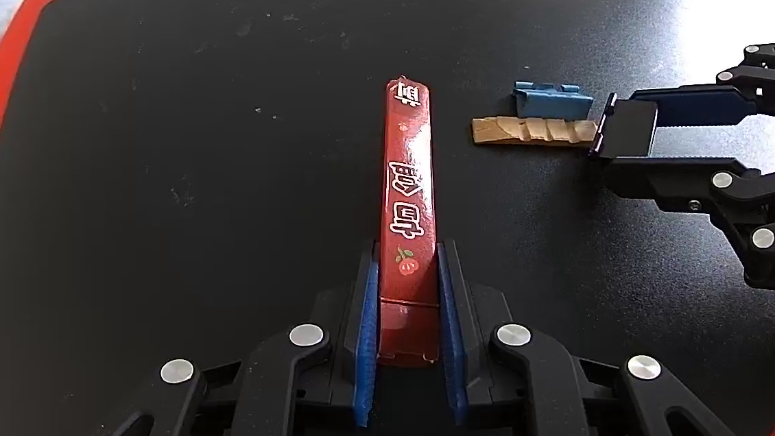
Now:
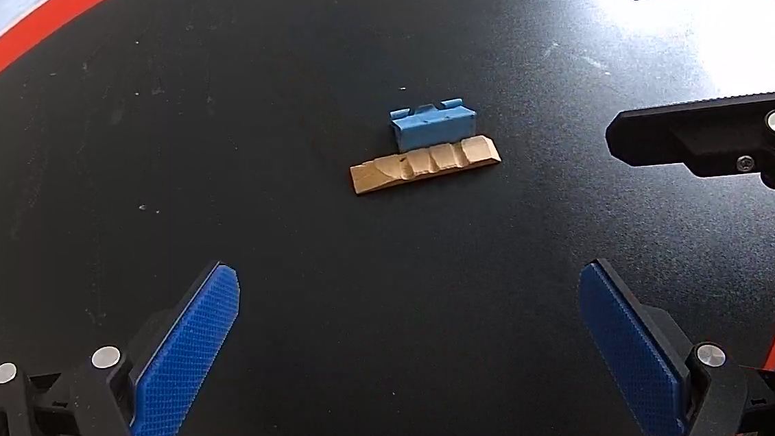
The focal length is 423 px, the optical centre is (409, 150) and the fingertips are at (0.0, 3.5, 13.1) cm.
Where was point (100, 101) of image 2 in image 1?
[227, 14]
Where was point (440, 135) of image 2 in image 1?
[559, 110]
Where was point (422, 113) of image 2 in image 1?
[544, 89]
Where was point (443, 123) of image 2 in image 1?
[564, 100]
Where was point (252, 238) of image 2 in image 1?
[368, 159]
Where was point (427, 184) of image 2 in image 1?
[538, 150]
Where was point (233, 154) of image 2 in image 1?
[361, 85]
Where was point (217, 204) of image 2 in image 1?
[338, 123]
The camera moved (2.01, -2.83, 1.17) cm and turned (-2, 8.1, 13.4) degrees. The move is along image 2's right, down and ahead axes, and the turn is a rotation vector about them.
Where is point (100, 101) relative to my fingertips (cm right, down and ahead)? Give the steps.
In image 1: (227, 14)
Lens distortion: significant, but it mostly cancels in the depth
Without the rotation = (227, 14) rotated by (2, -8.1, -13.4) degrees = (117, 44)
Disparity in y = 44 - 101 = -57 px
Pixels from centre = 44 - 150 = -106 px
Depth = (focal length × move down - pixels from centre × move ahead) / disparity = (423 × (-2.83) - (-106) × 1.17) / (-57) = (-1197.09 - (-124.02)) / (-57) = -1073.07 / (-57) = 18.8 cm
Right of the camera ≈ -17.2 cm
Down from the camera ≈ -2.8 cm
Offset = (right, down, depth) - fingertips = (-17.2, -2.8, 18.8) - (0.0, 3.5, 13.1) = (-17.2, -6.3, 5.7) cm
Between the fingers? no
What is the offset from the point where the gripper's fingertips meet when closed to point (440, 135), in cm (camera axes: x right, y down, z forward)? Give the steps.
In image 1: (559, 110)
Lens distortion: small
Without the rotation = (559, 110) rotated by (2, -8.1, -13.4) degrees = (481, 71)
Disparity in y = 71 - 135 = -64 px
Pixels from centre = 71 - 150 = -79 px
Depth = (focal length × move down - pixels from centre × move ahead) / disparity = (423 × (-2.83) - (-79) × 1.17) / (-64) = (-1197.09 - (-92.43)) / (-64) = -1104.66 / (-64) = 17.3 cm
Right of the camera = (x - centre x) × depth / focal length = (440 - 409) × 17.3 / 423 = 1.3 cm
Down from the camera = (y - centre y) × depth / focal length = (135 - 150) × 17.3 / 423 = -0.6 cm
Offset = (right, down, depth) - fingertips = (1.3, -0.6, 17.3) - (0.0, 3.5, 13.1) = (1.3, -4.1, 4.2) cm
Between the fingers? no
